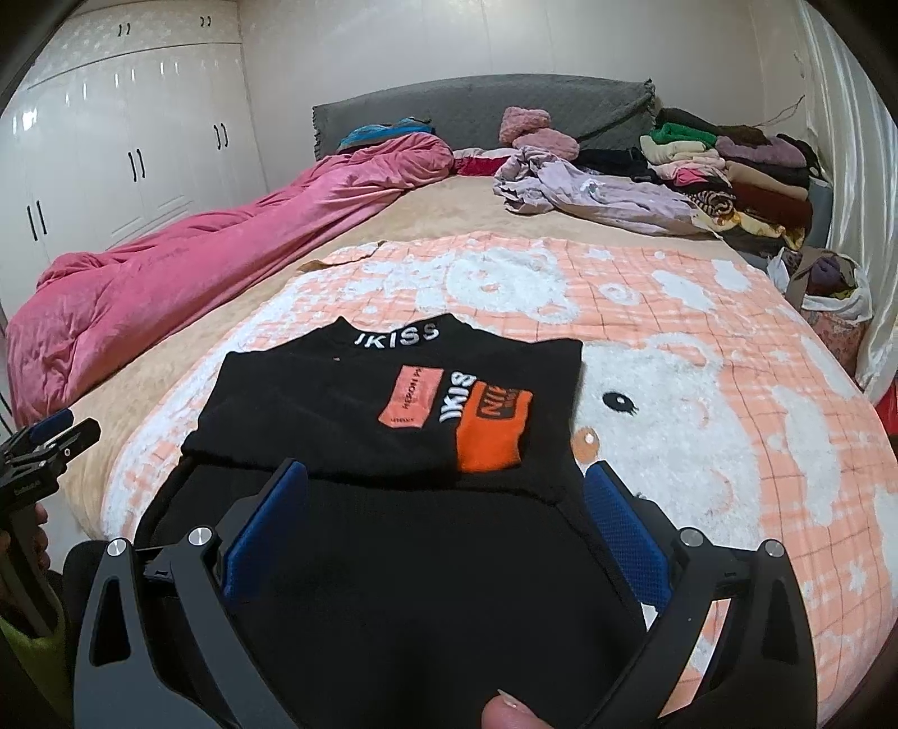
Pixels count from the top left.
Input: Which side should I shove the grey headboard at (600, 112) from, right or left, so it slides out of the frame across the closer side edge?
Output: left
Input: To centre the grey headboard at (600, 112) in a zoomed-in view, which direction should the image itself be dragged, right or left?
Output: left
